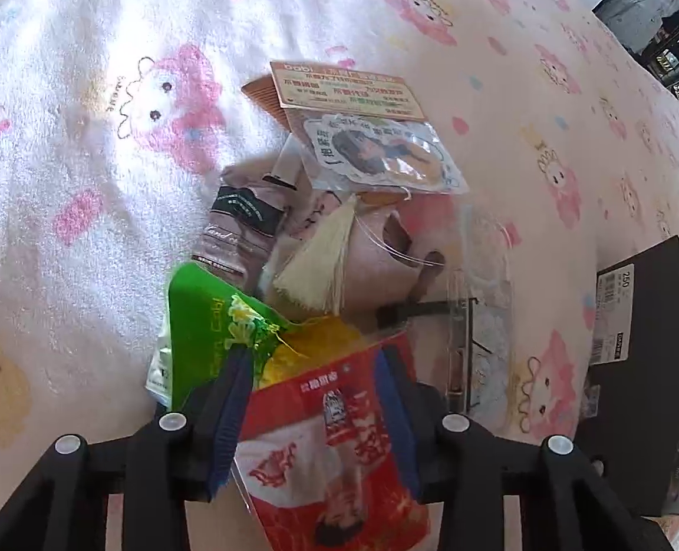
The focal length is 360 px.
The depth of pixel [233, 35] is 20.6 centimetres.
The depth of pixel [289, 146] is 20.3 centimetres.
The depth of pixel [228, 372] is 9.8 centimetres.
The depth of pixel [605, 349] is 26.3 centimetres.
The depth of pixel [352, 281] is 17.7 centimetres.
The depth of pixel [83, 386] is 12.9 centimetres.
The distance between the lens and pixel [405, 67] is 25.6 centimetres.
